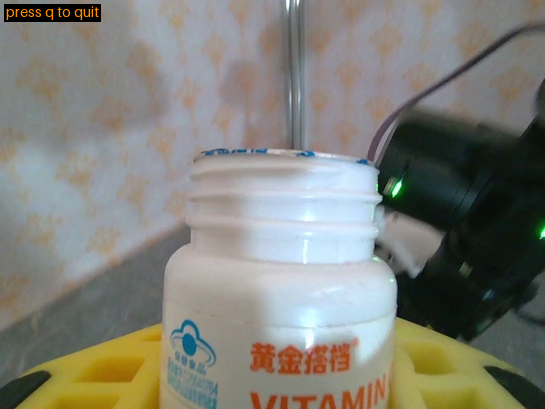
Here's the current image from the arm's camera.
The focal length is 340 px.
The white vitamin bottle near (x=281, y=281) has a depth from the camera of 54 millimeters.
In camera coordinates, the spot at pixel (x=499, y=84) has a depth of 526 millimeters.
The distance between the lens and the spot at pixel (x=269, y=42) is 688 millimeters.
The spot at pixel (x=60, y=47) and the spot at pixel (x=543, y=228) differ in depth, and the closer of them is the spot at pixel (x=543, y=228).
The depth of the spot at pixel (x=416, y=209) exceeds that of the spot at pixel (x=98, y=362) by 140 millimeters.
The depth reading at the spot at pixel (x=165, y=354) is 62 millimeters.
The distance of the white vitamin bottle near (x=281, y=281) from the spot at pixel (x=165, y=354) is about 28 millimeters.
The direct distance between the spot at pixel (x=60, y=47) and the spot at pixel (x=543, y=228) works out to 520 millimeters.
